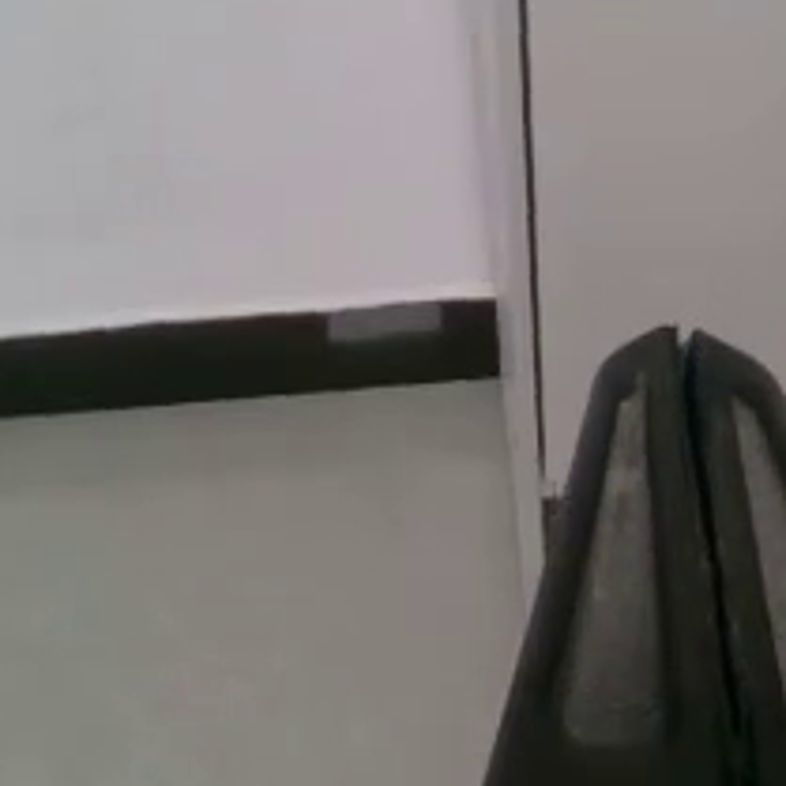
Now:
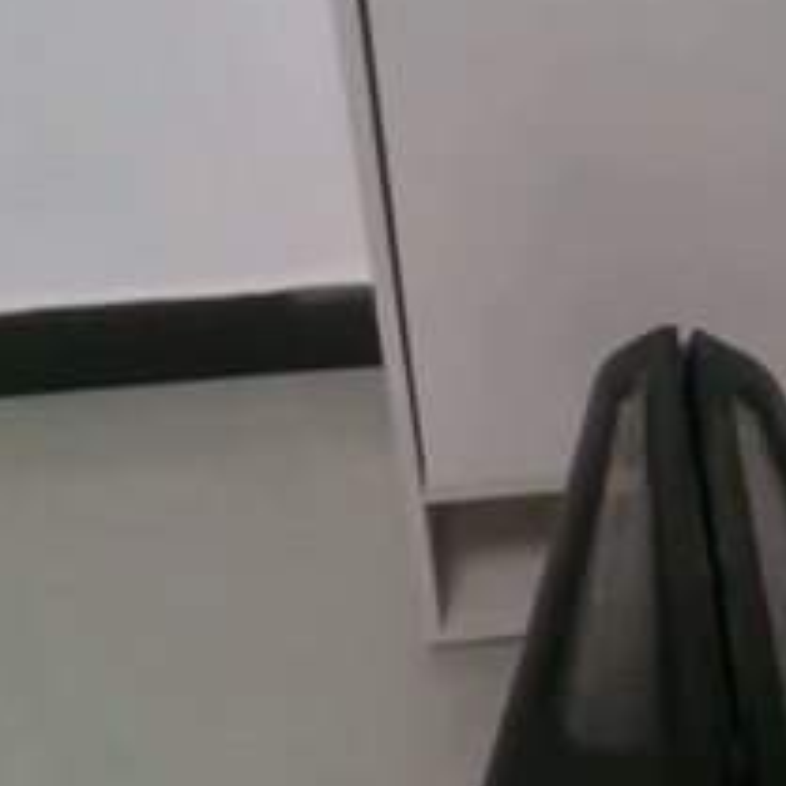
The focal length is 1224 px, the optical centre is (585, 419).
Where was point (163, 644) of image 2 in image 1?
[276, 643]
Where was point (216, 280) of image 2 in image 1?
[318, 295]
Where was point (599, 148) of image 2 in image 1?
[730, 154]
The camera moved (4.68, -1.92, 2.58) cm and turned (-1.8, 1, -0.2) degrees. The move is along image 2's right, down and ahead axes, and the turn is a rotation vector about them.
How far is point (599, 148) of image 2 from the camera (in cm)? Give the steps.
Match in image 1: (730, 154)
Lens distortion: small
With the camera's turn undone = (730, 154) rotated by (1.8, -1, 0.2) degrees = (710, 114)
Parallax in x = 710 − 599 = 111 px
Pixels from centre = 710 − 585 = 125 px
Depth = (focal length × move right − pixels from centre × move ahead) ÷ parallax = (1224 × 4.68 − 125 × 2.58) ÷ 111 = (5728.32 − 322.5) ÷ 111 = 5405.82 ÷ 111 = 48.7 cm
